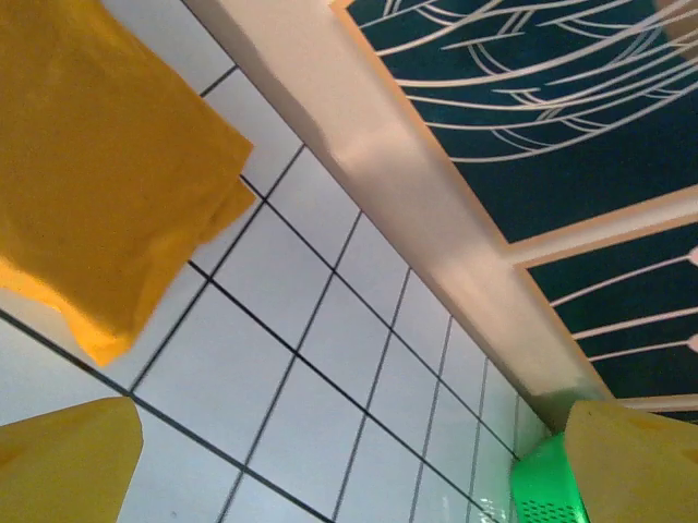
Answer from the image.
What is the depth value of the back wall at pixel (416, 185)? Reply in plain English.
48.1cm.
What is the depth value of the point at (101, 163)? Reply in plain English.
26.6cm.
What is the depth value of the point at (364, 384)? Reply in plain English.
42.5cm.
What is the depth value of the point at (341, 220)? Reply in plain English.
47.0cm.
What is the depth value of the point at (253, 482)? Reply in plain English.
31.0cm.
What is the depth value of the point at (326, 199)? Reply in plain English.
45.9cm.
